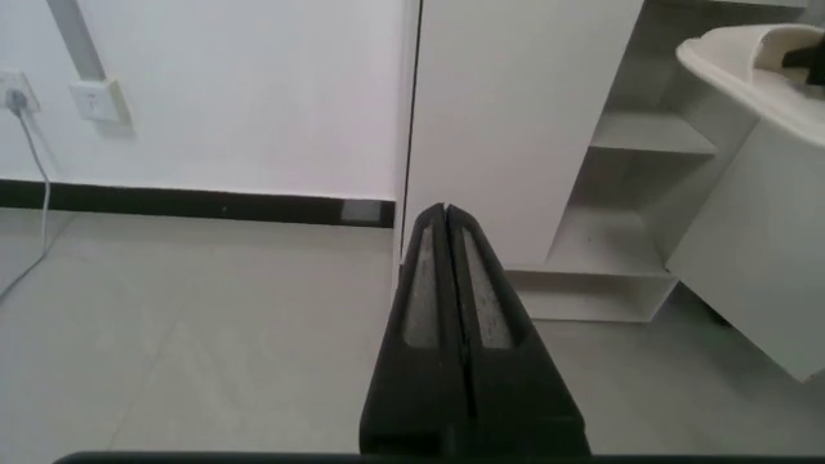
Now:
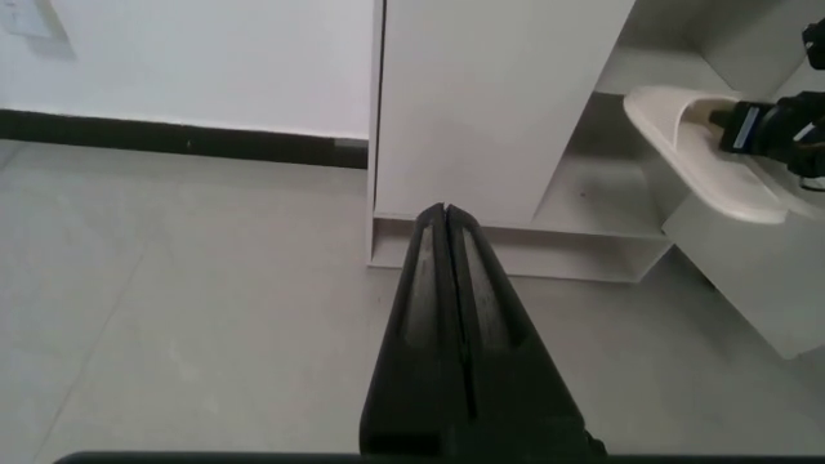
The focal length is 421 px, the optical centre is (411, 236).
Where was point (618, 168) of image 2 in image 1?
[619, 216]
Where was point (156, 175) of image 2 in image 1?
[196, 238]
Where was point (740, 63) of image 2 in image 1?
[714, 119]
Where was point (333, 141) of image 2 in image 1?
[357, 202]
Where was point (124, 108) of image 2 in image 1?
[171, 179]
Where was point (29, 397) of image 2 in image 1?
[78, 444]
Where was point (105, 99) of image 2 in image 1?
[155, 172]
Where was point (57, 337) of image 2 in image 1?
[105, 386]
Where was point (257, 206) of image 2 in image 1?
[288, 263]
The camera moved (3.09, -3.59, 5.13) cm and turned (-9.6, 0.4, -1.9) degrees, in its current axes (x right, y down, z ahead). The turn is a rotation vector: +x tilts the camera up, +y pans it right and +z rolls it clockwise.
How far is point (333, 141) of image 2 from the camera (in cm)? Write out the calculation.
Same point in image 1: (357, 202)
Lens distortion: small
With the camera's turn undone = (357, 202) rotated by (9.6, -0.4, 1.9) degrees = (355, 127)
Disparity in x = 355 − 333 = 22 px
Pixels from centre = 355 − 411 = -56 px
Depth = (focal length × move right − pixels from centre × move ahead) ÷ disparity = (421 × 3.09 − (-56) × 5.13) ÷ 22 = (1300.89 − (-287.28)) ÷ 22 = 1588.17 ÷ 22 = 72.2 cm
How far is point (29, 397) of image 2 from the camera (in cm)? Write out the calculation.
Same point in image 1: (78, 444)
Lens distortion: small
With the camera's turn undone = (78, 444) rotated by (9.6, -0.4, 1.9) degrees = (89, 353)
Disparity in x = 89 − 29 = 60 px
Pixels from centre = 89 − 411 = -322 px
Depth = (focal length × move right − pixels from centre × move ahead) ÷ disparity = (421 × 3.09 − (-322) × 5.13) ÷ 60 = (1300.89 − (-1651.86)) ÷ 60 = 2952.75 ÷ 60 = 49.2 cm
